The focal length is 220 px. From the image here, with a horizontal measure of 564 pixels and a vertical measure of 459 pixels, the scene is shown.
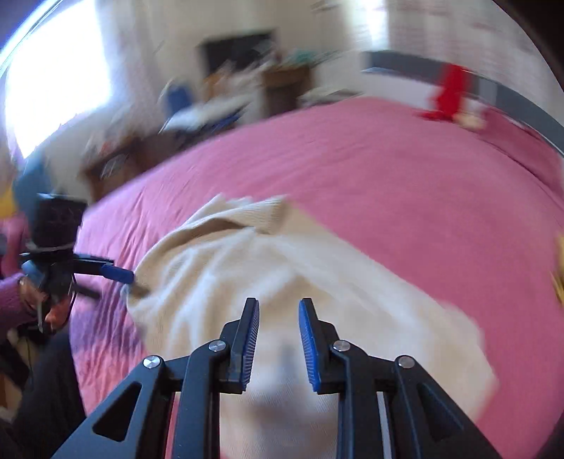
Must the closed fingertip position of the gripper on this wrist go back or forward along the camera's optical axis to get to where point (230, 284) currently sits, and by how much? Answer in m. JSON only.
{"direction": "forward", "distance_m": 0.060}

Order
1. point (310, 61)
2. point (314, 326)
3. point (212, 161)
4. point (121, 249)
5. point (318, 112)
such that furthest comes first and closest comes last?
point (310, 61) > point (318, 112) > point (212, 161) > point (121, 249) > point (314, 326)

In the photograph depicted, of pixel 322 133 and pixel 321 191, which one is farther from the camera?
pixel 322 133

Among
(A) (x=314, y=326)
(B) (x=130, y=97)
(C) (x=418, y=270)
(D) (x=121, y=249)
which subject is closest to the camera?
(A) (x=314, y=326)

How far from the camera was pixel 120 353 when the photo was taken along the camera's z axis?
0.19 meters

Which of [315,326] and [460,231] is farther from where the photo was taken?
[460,231]

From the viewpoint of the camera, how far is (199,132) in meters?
1.17

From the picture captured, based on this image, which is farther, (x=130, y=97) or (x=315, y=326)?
(x=130, y=97)

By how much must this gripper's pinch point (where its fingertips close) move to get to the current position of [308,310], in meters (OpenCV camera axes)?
(0.015, -0.003, -0.026)

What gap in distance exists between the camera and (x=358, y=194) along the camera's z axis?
0.34 m

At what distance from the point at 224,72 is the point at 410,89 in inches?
58.50

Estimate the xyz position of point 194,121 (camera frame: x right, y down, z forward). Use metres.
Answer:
(-0.466, -0.696, 1.033)

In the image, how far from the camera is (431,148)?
49.0 cm

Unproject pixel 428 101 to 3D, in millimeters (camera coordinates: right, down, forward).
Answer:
(1088, -1008, 989)

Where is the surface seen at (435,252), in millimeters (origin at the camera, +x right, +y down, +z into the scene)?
(223, 13, 240)

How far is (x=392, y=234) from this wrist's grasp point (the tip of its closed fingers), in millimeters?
223

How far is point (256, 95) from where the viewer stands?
1.70 m

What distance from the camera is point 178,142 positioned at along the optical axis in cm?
117.6

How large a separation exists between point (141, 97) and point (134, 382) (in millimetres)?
1960

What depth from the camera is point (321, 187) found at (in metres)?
0.37

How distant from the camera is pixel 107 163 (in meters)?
1.12

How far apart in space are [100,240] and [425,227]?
61.8cm

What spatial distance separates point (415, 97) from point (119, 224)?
1.83 m

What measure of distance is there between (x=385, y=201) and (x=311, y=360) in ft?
1.07

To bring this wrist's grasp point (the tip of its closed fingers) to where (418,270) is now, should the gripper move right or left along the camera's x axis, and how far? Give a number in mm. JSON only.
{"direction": "right", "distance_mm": 178}

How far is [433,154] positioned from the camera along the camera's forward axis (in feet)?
1.50

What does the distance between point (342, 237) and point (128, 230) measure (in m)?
0.40
